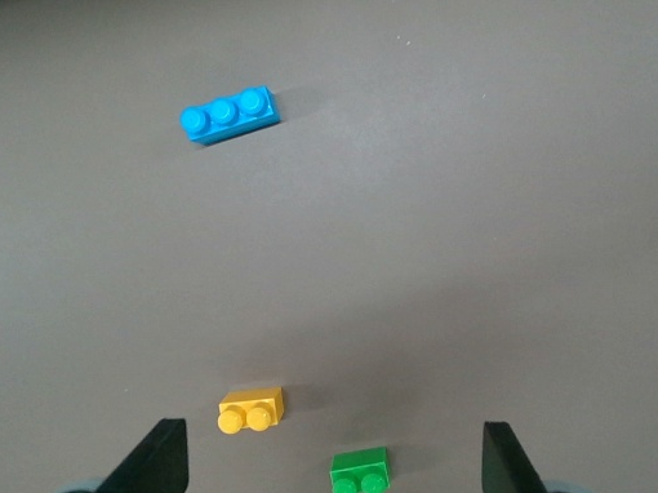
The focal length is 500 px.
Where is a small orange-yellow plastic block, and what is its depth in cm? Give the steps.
Location: (257, 411)
Endpoints: (220, 413), (283, 407)
Apparent span = sqrt((283 - 220)^2 + (413 - 407)^2) = 63 px
True span: about 6.8 cm
Distance from the camera = focal length * true span / apparent span = 500 * 6.8 / 63 = 54.0 cm
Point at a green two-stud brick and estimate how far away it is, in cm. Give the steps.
Location: (360, 470)
Endpoints: (330, 479), (389, 470)
Apparent span = sqrt((389 - 330)^2 + (479 - 470)^2) = 60 px
True span: about 6.5 cm
Distance from the camera = focal length * true span / apparent span = 500 * 6.5 / 60 = 54.2 cm
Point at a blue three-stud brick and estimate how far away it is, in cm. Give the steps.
Location: (231, 115)
Endpoints: (185, 129), (274, 102)
Apparent span = sqrt((274 - 185)^2 + (129 - 102)^2) = 93 px
True span: about 9.6 cm
Distance from the camera = focal length * true span / apparent span = 500 * 9.6 / 93 = 51.6 cm
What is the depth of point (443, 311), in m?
0.571
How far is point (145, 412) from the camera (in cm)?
58.9
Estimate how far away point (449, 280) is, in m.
0.568
